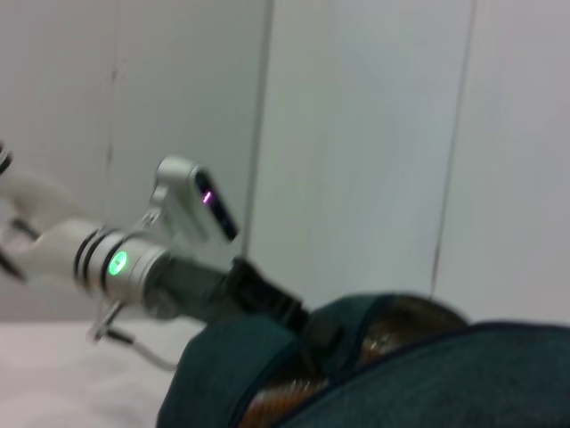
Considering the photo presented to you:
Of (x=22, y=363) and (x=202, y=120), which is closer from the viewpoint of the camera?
(x=22, y=363)

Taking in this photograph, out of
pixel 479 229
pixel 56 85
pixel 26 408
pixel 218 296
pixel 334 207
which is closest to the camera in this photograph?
pixel 218 296

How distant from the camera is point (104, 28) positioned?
137.4 centimetres

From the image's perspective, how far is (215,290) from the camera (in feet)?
1.075

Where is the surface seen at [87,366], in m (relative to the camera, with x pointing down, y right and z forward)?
(0.157, -0.211, 0.565)

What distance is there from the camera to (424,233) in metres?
0.720

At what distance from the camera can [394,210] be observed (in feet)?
2.574

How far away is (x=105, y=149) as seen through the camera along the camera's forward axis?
1.422 metres

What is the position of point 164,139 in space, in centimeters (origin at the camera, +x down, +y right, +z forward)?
(-20.4, -33.9, 144.9)

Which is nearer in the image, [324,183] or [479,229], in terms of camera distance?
[479,229]

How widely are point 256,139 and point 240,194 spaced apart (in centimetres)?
17.1

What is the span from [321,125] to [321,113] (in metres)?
0.023

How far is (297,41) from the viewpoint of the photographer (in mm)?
1185

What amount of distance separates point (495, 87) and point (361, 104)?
29.7 cm

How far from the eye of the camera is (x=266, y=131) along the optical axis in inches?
53.28

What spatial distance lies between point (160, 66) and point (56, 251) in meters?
1.093

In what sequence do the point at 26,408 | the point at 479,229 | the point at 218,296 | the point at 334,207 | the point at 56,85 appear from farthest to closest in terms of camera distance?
the point at 56,85, the point at 334,207, the point at 479,229, the point at 26,408, the point at 218,296

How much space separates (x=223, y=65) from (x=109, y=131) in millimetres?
349

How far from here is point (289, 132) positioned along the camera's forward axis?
1200 millimetres

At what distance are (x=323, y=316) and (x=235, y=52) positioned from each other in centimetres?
125.9

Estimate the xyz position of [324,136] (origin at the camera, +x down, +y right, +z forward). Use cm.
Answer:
(-14.9, 6.4, 101.7)

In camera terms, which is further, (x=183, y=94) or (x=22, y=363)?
(x=183, y=94)

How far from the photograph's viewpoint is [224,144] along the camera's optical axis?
4.864 feet
